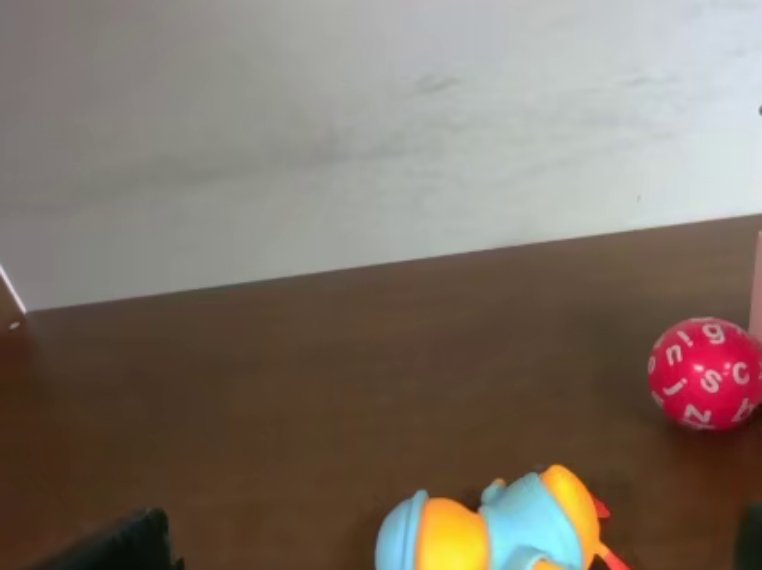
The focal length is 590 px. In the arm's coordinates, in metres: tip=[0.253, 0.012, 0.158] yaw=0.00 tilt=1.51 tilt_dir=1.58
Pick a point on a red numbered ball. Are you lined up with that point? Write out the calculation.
Red numbered ball: at (706, 361)
Spot straight below the gripper: below the picture
Offset right in the picture ≈ 0.118 m
Offset up in the picture ≈ 0.201 m
Picture right, in the arm's axes = (cos(yaw), sin(yaw)) = (cos(0.00), sin(0.00)) = (1.000, 0.000)
Picture up, in the arm's axes = (-sin(yaw), cos(yaw)) = (0.000, 1.000)
Move = offset right × picture right + offset up × picture up = 0.118 × (1.000, 0.000) + 0.201 × (0.000, 1.000) = (0.118, 0.201) m
New position = tip + move = (0.253, 0.012) + (0.118, 0.201) = (0.371, 0.213) m
Length of the move = √(0.118² + 0.201²) = 0.233 m
Lined up (within 0.02 m)? 0.233 ≥ 0.02, so no
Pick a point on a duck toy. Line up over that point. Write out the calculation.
Duck toy: at (522, 545)
Spot straight below the gripper: below the picture
Offset right in the picture ≈ 0.007 m
Offset up in the picture ≈ 0.104 m
Picture right, in the arm's axes = (cos(yaw), sin(yaw)) = (cos(0.00), sin(0.00)) = (1.000, 0.000)
Picture up, in the arm's axes = (-sin(yaw), cos(yaw)) = (0.000, 1.000)
Move = offset right × picture right + offset up × picture up = 0.007 × (1.000, 0.000) + 0.104 × (0.000, 1.000) = (0.007, 0.104) m
New position = tip + move = (0.253, 0.012) + (0.007, 0.104) = (0.260, 0.116) m
Length of the move = √(0.007² + 0.104²) = 0.104 m
Lined up before the move (within 0.02 m)? 0.104 ≥ 0.02, so no
